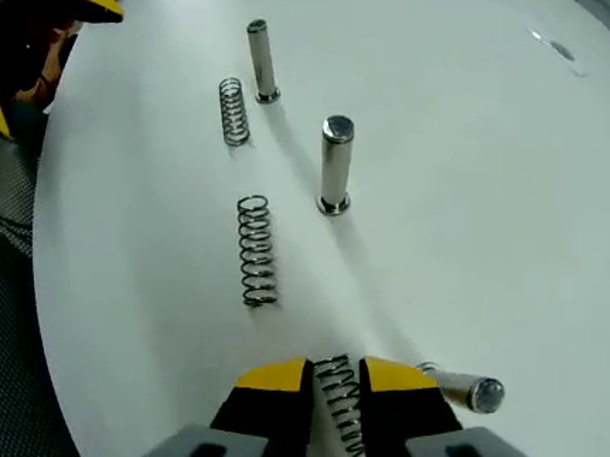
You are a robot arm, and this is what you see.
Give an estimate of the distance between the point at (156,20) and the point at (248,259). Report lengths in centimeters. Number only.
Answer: 32.7
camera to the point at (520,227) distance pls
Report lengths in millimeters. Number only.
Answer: 142
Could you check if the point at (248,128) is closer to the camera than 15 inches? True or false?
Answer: true
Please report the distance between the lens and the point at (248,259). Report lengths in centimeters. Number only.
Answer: 14.5
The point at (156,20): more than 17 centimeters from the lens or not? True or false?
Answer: true
